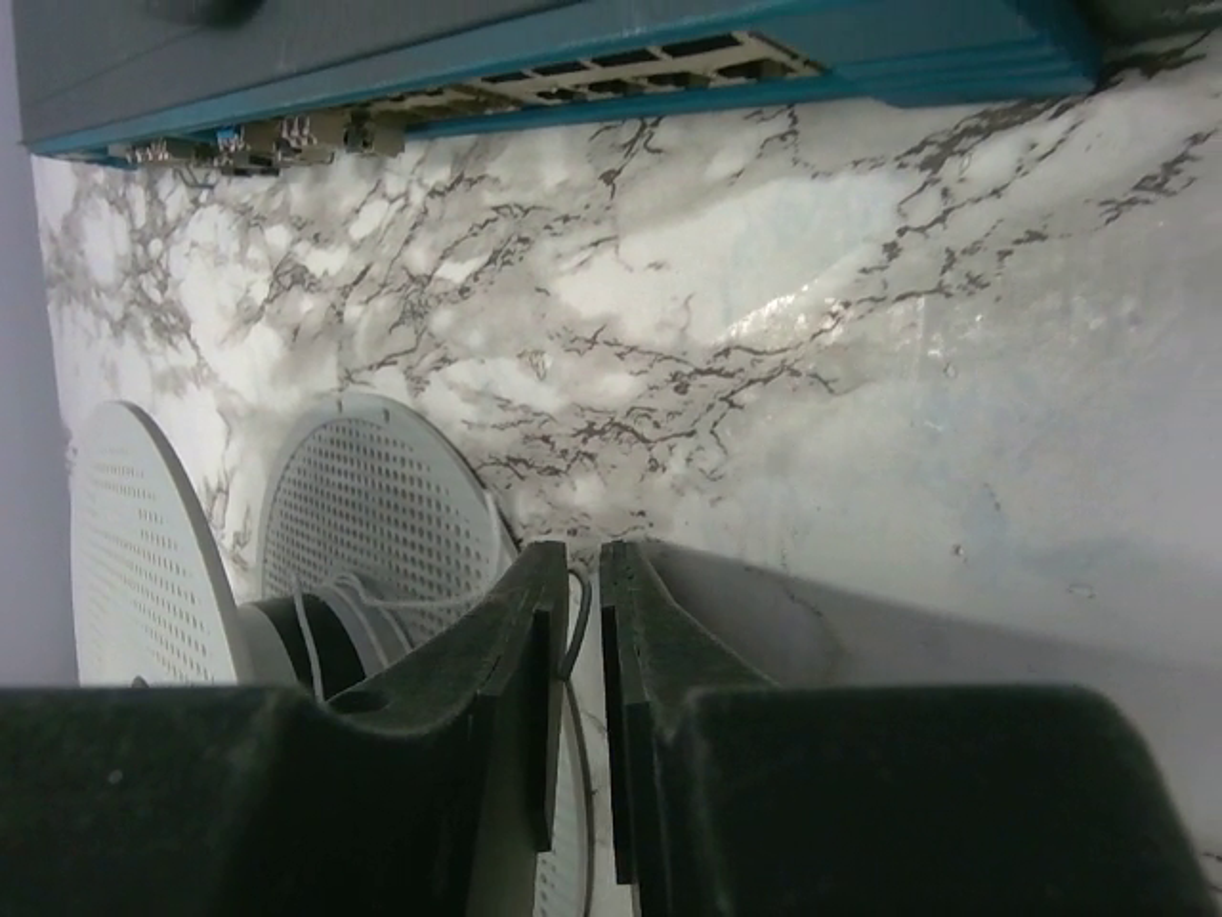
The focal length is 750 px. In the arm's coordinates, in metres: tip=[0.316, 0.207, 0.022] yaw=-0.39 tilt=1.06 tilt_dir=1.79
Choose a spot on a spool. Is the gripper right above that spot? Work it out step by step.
Spool: pixel (363, 509)
Where the gripper would land: (619, 554)
Gap right in the image ≈ -0.108 m
Gap up in the image ≈ 0.000 m
Image right, in the arm's axes = (cos(yaw), sin(yaw)) = (cos(-0.39), sin(-0.39)) = (0.925, -0.380)
Image up, in the arm's axes = (-sin(yaw), cos(yaw)) = (0.380, 0.925)
Move = gap right * image right + gap up * image up = -0.108 * (0.925, -0.380) + 0.000 * (0.380, 0.925) = (-0.100, 0.041) m
New position = tip + move = (0.316, 0.207) + (-0.100, 0.041) = (0.216, 0.248) m
Distance to move = sqrt((-0.100)^2 + 0.041^2) = 0.108 m
Lined up (within 0.02 m)? 0.108 >= 0.02, so no
